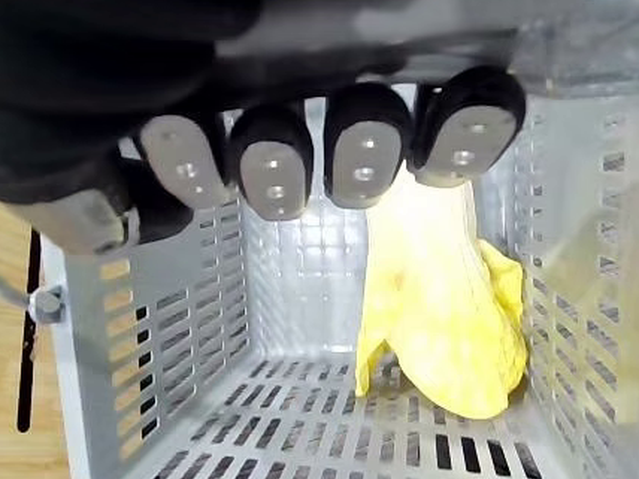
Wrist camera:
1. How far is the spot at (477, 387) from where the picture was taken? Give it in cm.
28.2 centimeters
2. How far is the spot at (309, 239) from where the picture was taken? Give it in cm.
37.0 centimeters
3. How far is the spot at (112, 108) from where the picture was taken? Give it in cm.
6.0 centimeters
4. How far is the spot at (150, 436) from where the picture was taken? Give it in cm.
26.9 centimeters
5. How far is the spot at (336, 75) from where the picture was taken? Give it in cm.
7.5 centimeters
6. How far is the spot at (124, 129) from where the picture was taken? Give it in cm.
6.7 centimeters
